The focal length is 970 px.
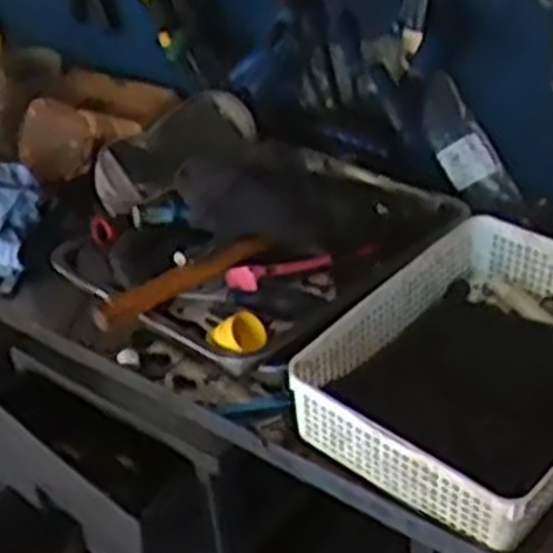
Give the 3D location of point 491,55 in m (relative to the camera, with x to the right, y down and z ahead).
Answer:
(0.231, -0.236, 1.037)

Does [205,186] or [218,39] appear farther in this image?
[218,39]

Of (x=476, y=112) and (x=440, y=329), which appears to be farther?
(x=476, y=112)

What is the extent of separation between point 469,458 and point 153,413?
34.5cm

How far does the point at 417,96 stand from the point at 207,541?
1.925 ft

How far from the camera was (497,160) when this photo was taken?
1.112 metres

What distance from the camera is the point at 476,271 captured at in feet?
3.518

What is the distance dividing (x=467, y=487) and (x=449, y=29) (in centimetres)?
53.0

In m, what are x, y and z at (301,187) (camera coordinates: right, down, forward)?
(0.028, -0.097, 1.060)

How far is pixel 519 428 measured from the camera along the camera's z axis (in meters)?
0.877

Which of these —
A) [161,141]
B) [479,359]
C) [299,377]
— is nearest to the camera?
[299,377]

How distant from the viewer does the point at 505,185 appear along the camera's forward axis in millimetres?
1125

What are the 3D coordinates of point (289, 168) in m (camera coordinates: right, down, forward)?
(0.014, -0.117, 1.056)

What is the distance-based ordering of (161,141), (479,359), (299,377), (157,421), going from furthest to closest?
(161,141) → (157,421) → (479,359) → (299,377)

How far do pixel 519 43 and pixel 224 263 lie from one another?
381 millimetres

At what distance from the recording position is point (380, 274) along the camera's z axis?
3.296 feet

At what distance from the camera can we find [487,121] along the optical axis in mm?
1086

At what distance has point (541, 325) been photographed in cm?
100.6

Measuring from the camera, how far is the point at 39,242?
1.201 meters

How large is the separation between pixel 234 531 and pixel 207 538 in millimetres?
52

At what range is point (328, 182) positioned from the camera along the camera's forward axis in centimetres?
108.9

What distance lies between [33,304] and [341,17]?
49.5 centimetres

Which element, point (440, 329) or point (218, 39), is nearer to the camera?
point (440, 329)
